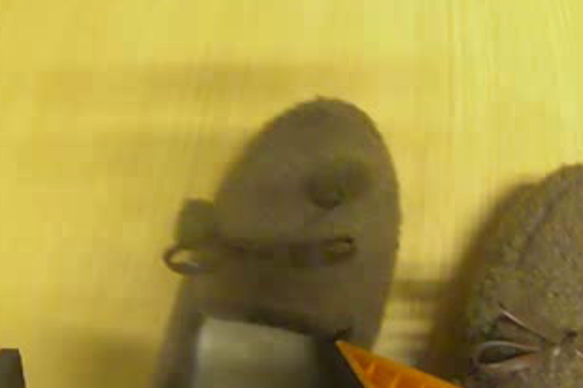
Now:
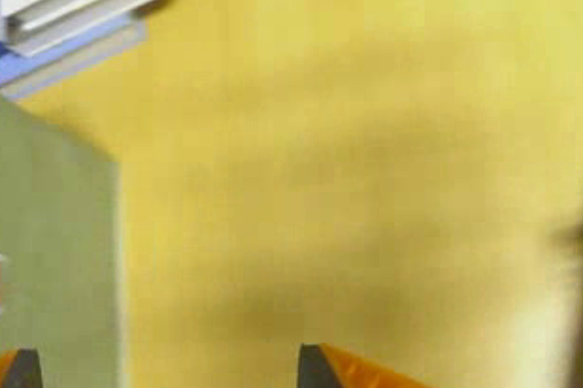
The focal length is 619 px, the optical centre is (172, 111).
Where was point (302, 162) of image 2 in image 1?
[123, 116]
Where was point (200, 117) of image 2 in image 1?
[36, 44]
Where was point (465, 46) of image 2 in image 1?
[357, 32]
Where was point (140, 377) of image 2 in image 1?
out of view
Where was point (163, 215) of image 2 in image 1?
out of view
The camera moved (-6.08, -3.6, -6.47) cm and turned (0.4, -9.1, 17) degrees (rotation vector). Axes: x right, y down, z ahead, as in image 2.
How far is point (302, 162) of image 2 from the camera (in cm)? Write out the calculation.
In image 1: (123, 116)
Lens distortion: too large to triangulate
Depth by eye: about 42.8 cm
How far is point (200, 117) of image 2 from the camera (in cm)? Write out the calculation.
In image 1: (36, 44)
Lens distortion: too large to triangulate
Depth by eye: about 49.1 cm
